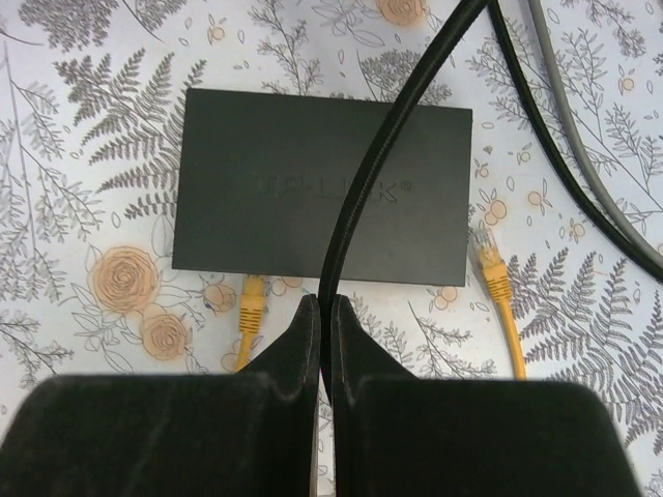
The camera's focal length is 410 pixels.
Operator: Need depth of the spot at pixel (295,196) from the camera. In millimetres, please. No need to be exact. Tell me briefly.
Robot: About 220 mm.
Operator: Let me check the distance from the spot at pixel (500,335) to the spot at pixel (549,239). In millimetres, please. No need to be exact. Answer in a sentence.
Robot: It's about 67 mm.
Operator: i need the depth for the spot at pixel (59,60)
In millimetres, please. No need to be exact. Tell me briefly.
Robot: Estimated at 243 mm.
